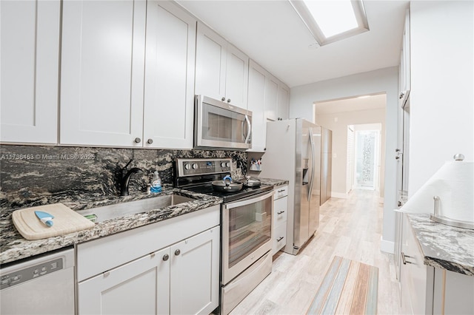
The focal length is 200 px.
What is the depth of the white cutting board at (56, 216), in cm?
86.9
